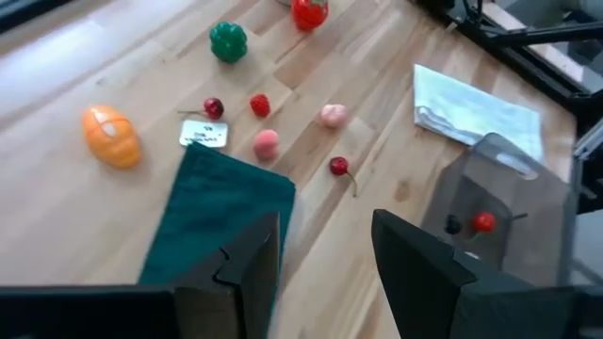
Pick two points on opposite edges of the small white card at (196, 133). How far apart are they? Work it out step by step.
Physical size: about 5.2 cm
Edges: (180, 132), (227, 136)
Size in the image = sqrt((227 - 180)^2 + (136 - 132)^2) = 47 px
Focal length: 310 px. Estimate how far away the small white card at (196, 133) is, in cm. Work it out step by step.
Depth = focal length * physical size / size in the image = 310 * 5.2 / 47 = 34.3 cm
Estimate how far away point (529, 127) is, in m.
0.523
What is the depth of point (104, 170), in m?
0.302
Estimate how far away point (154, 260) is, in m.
0.274
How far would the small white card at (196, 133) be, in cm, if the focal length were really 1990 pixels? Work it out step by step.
Depth = focal length * physical size / size in the image = 1990 * 5.2 / 47 = 220.2 cm
